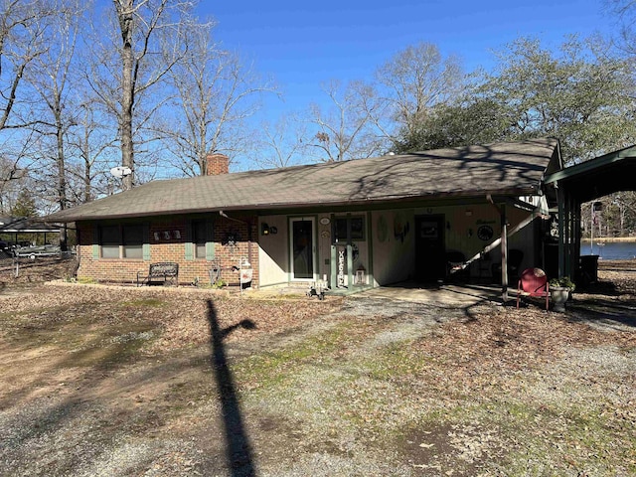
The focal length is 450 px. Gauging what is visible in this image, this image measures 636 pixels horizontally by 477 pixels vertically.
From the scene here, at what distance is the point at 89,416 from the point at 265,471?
76.9 inches

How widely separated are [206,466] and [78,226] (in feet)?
47.1

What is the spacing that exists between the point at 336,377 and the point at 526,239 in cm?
961

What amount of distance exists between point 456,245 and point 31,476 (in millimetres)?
12094

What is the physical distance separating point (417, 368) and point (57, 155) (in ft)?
98.5

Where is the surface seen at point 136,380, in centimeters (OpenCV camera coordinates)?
(-203, 158, 499)

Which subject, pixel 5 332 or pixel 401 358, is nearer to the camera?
pixel 401 358

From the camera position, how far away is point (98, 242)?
14758 mm

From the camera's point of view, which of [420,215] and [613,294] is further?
[420,215]

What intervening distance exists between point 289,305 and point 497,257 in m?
6.85

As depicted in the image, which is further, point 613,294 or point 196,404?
point 613,294

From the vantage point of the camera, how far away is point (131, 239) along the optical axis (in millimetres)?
14195

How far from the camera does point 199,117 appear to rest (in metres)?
33.4

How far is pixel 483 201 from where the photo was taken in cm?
896

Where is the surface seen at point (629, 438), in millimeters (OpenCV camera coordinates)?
(2326, 1495, 3334)

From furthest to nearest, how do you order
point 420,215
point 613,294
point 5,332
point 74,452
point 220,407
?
point 420,215 → point 613,294 → point 5,332 → point 220,407 → point 74,452

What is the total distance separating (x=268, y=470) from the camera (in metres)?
2.99

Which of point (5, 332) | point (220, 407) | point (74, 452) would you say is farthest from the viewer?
point (5, 332)

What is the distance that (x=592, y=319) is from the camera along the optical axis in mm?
7512

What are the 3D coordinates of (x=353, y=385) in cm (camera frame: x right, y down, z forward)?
(36, 151, 461)

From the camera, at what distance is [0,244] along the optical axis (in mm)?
34375

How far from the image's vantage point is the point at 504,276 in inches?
346

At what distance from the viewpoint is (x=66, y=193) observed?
28.8 m
